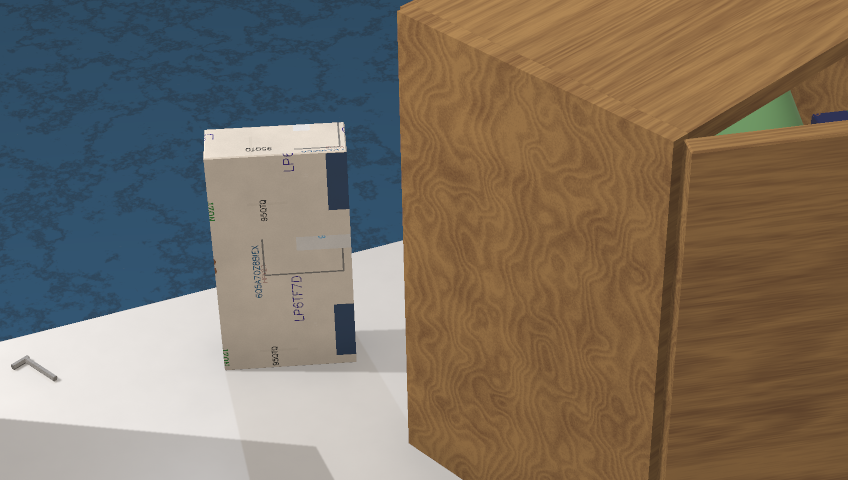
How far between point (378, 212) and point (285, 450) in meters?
1.73

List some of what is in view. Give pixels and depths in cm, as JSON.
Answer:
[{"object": "hex key", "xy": [34, 366], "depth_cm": 129.5}]

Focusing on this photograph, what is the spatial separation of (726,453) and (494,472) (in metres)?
0.19

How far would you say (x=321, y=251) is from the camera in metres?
1.24

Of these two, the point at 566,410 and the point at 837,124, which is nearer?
the point at 837,124

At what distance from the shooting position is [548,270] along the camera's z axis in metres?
1.03

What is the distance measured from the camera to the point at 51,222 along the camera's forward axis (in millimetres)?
2935

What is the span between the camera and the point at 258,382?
4.203 ft

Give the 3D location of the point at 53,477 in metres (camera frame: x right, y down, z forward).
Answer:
(-0.248, 0.159, 1.202)

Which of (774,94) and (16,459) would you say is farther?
(16,459)

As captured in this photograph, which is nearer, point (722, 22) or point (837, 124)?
point (837, 124)

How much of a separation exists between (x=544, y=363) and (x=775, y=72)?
227mm

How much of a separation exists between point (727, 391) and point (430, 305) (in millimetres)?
216

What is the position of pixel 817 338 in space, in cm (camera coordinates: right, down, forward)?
(21.8, 5.5, 99.5)

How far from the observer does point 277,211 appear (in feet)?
3.99

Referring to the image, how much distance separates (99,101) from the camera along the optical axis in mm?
3253

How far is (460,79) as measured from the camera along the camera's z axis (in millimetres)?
1019

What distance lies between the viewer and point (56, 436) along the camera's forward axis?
1237 mm
